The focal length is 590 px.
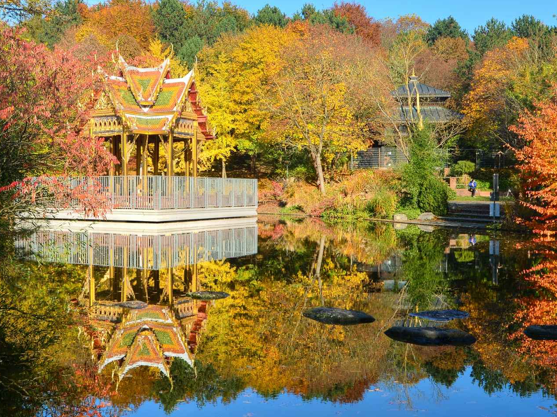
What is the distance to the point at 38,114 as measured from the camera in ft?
32.2

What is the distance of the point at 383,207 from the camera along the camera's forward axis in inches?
1116

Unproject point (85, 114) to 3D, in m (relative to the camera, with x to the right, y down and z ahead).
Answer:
(-4.82, -2.35, 14.49)

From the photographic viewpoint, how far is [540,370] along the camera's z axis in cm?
596

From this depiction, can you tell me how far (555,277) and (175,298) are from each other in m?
7.26

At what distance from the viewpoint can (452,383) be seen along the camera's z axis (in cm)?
559

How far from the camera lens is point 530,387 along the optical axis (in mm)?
5517

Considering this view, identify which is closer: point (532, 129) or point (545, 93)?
point (532, 129)

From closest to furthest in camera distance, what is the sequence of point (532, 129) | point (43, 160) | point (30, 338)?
point (30, 338) → point (43, 160) → point (532, 129)

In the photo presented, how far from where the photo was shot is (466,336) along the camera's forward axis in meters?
7.12

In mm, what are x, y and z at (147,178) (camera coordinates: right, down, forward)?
(-4919, -1135, 21849)

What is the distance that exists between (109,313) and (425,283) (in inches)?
232

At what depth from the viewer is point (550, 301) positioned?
9334mm

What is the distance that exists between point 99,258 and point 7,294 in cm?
428

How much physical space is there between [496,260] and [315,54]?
80.7 feet

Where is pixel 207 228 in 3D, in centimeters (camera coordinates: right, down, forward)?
(-268, 75, 2223)

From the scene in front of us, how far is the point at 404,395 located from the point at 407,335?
1887 millimetres

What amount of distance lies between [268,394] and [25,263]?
8.66 metres

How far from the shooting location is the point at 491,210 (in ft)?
79.8

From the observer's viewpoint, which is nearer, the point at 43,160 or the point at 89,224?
the point at 43,160

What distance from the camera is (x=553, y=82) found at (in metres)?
25.8

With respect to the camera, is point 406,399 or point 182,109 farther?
point 182,109

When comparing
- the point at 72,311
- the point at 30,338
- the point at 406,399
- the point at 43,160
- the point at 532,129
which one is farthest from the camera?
the point at 532,129
